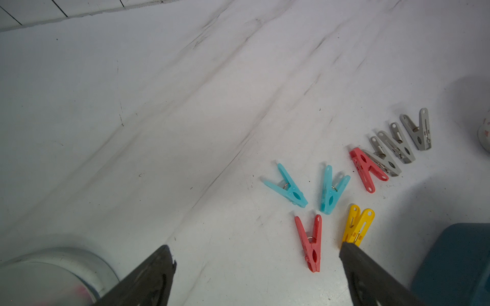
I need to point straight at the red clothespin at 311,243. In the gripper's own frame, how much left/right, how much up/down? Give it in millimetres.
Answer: 66 to the right / 84 down
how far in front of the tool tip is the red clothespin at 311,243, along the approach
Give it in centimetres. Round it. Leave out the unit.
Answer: 7
